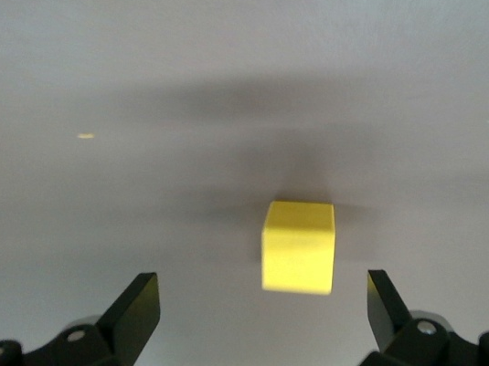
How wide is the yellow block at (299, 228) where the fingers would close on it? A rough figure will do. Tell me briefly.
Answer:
The true width of the yellow block at (299, 228) is 5 cm.
